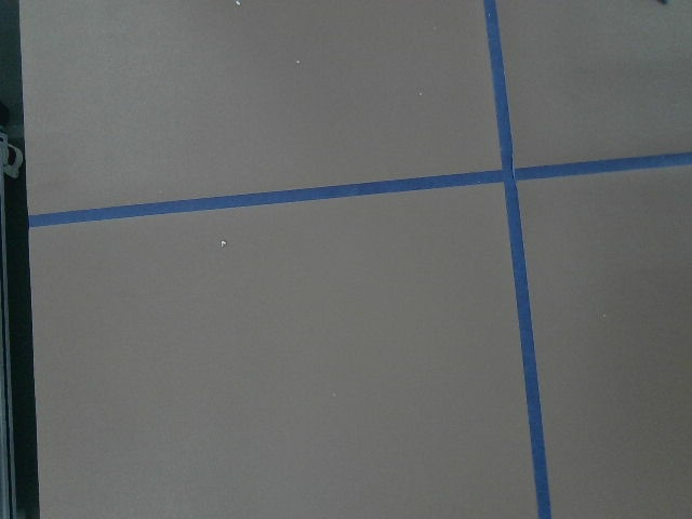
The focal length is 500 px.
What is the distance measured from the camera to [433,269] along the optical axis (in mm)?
399

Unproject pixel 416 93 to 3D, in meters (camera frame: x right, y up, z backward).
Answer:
(0.058, 0.137, -0.408)

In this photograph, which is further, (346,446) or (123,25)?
(123,25)

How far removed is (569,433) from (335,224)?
0.243 m

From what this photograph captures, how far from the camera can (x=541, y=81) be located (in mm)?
403

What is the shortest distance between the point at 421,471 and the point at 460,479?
0.030 metres

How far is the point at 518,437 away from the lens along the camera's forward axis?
1.271ft

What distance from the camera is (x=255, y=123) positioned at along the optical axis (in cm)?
41.4

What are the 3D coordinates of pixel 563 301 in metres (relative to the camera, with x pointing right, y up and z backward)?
(0.170, -0.031, -0.392)

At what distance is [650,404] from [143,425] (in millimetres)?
398

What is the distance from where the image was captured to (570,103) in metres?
0.401

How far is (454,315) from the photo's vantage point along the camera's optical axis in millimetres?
396

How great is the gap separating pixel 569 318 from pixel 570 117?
0.160 meters

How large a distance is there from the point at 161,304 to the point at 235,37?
230 millimetres

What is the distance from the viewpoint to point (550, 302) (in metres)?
0.393

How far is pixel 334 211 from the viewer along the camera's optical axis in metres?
0.406

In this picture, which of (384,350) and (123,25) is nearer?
(384,350)

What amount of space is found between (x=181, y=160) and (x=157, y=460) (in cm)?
24.4

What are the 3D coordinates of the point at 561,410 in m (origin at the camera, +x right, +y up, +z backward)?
(0.166, -0.115, -0.387)

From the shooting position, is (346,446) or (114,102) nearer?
(346,446)

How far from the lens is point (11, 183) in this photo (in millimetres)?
439
